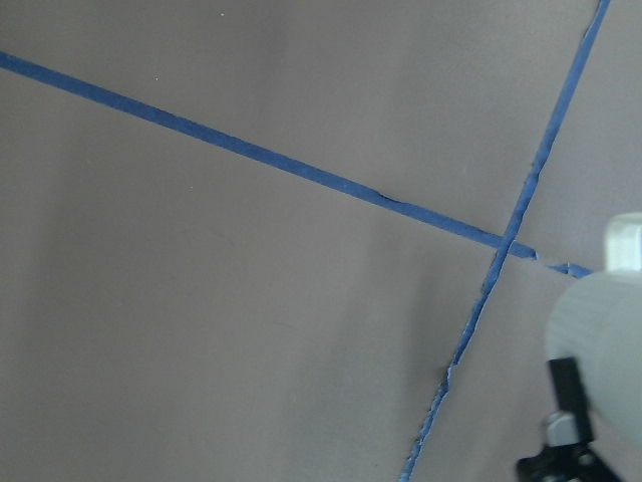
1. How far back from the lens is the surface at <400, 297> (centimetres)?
36.2 centimeters
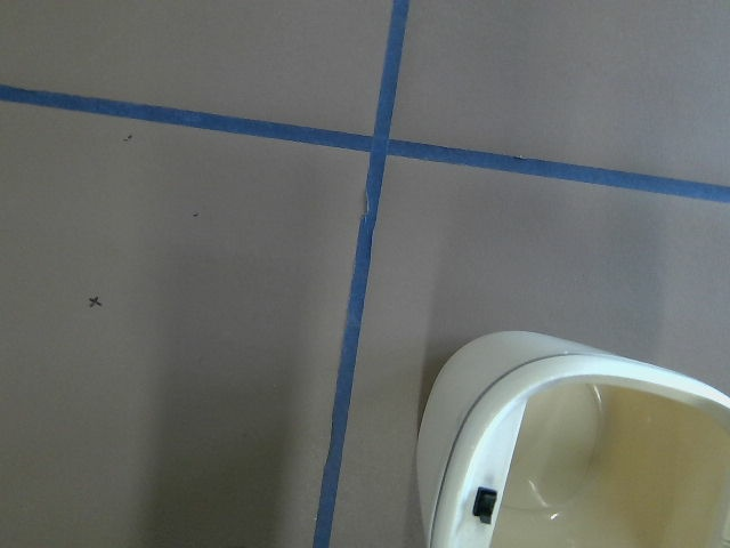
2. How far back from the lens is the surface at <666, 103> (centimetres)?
33.4 centimeters
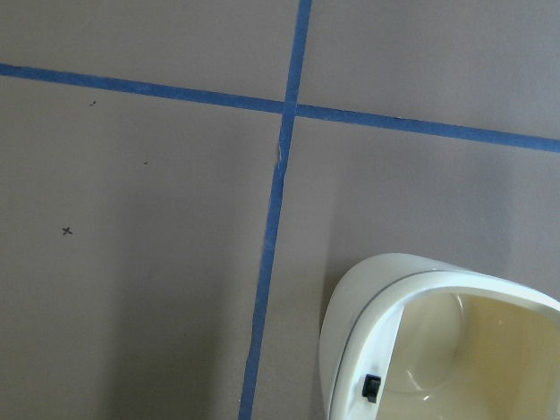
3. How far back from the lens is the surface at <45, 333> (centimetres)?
34.4 centimeters
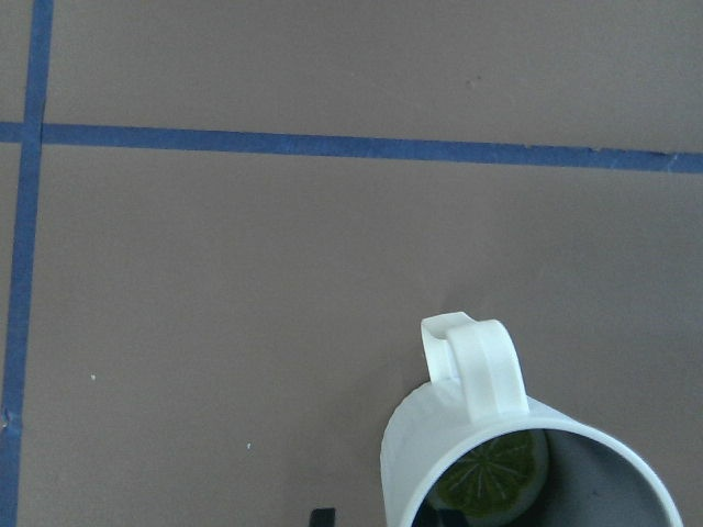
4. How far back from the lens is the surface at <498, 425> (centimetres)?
14.5 centimeters
